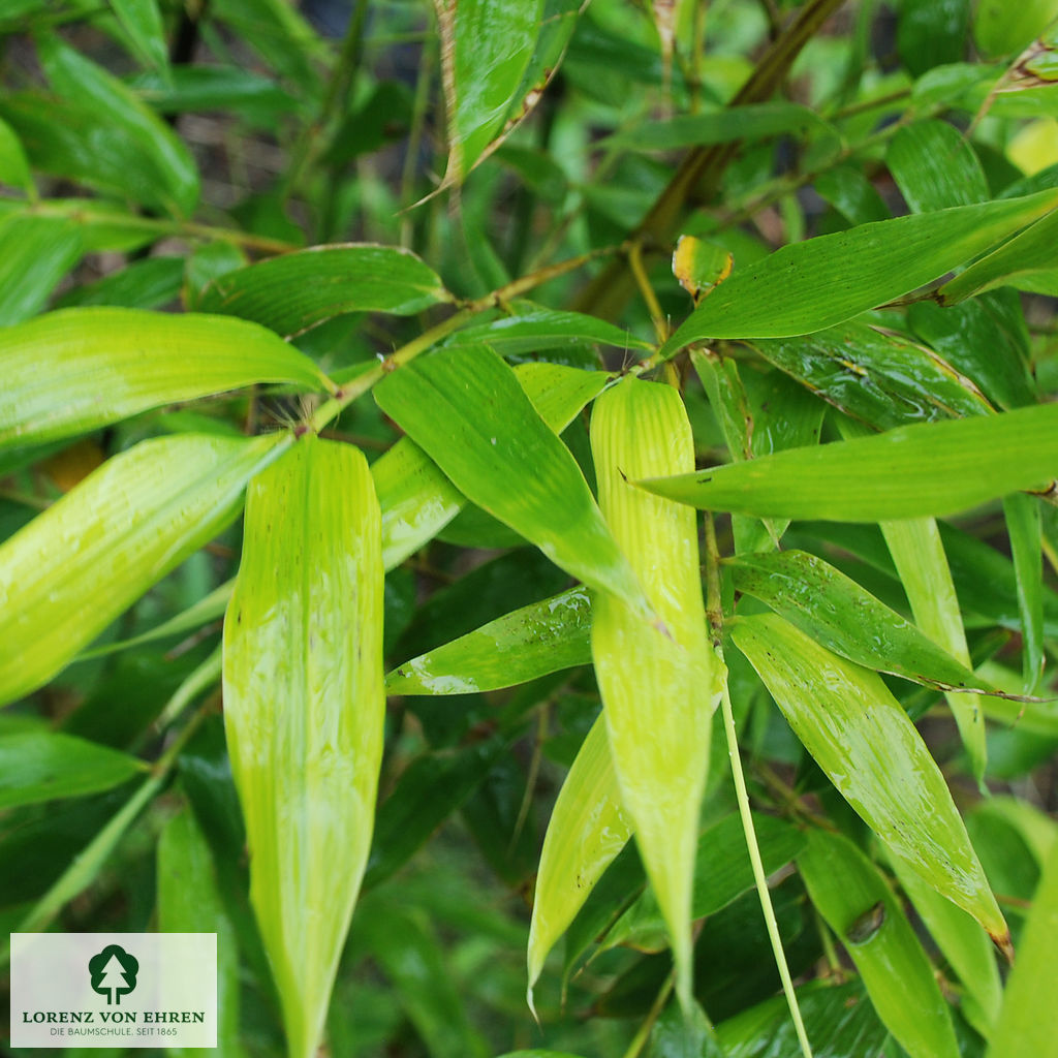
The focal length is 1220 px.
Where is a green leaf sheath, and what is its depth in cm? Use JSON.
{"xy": [655, 654], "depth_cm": 22.3}
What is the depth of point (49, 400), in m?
0.243
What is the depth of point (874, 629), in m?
0.252
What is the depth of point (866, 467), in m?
0.225
